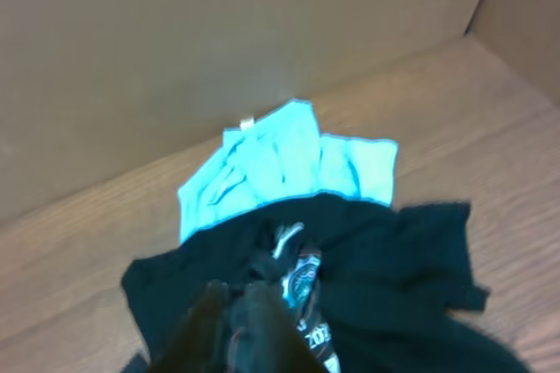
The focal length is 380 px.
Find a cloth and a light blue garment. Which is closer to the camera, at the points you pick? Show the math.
Cloth: at (395, 278), depth ≈ 39.5 cm
Light blue garment: at (277, 162), depth ≈ 50.4 cm
Comparison: 39.5 < 50.4
Answer: cloth
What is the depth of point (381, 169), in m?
0.474
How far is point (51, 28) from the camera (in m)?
0.339
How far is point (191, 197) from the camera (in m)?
0.495
